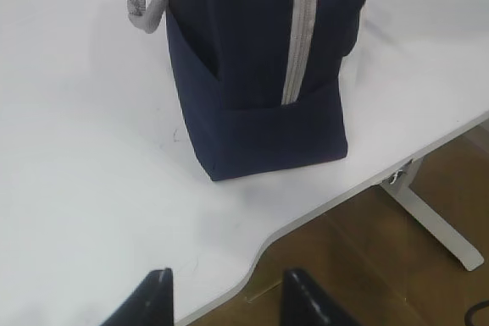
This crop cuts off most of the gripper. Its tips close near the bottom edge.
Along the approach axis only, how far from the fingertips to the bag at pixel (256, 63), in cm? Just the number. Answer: 20.5
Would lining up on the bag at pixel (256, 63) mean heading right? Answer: Yes
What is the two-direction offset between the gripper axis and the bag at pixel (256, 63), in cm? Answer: right 2.2, up 5.4
